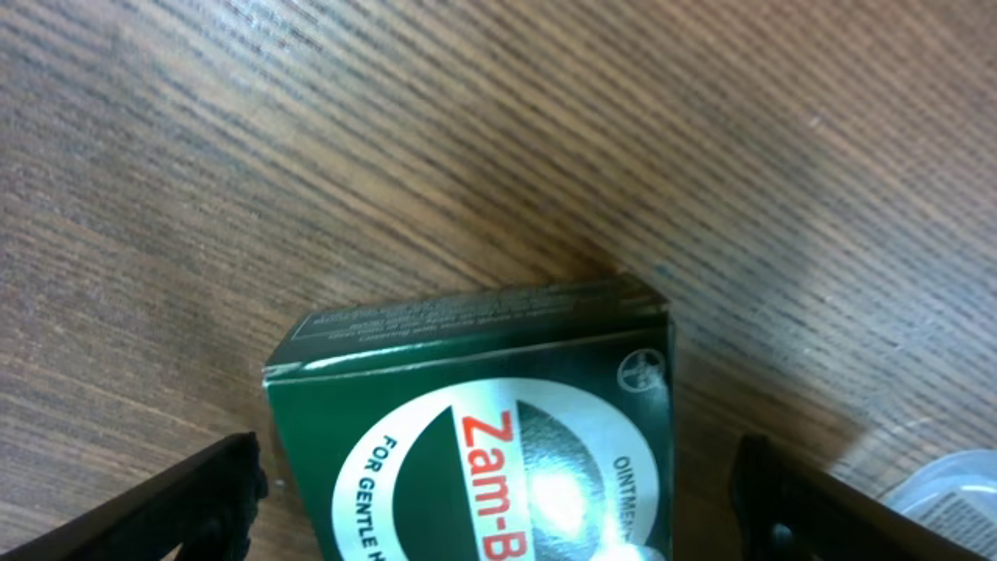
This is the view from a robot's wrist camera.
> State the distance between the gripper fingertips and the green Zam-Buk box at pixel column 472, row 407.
Roughly 2.3 centimetres.
